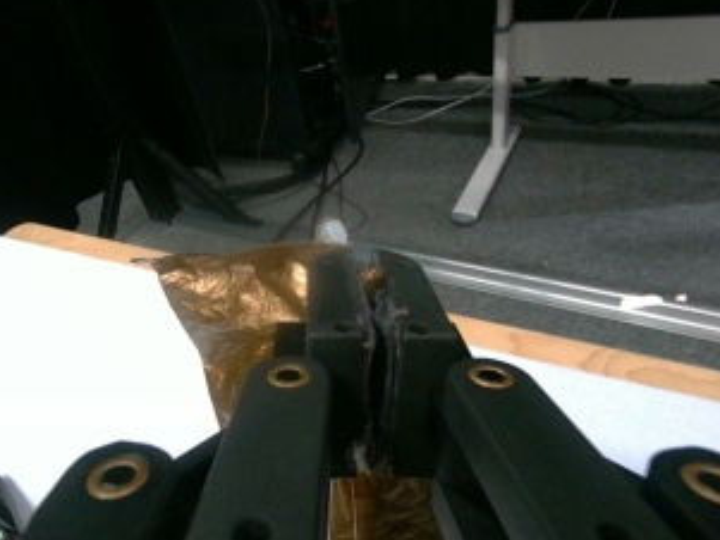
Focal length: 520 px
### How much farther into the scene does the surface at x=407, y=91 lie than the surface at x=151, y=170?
Approximately 0.53 m.

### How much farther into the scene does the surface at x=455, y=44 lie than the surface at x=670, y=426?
Approximately 1.68 m.

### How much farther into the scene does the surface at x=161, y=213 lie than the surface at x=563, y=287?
Approximately 0.41 m.

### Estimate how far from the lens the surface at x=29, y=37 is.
1.26 m, roughly.

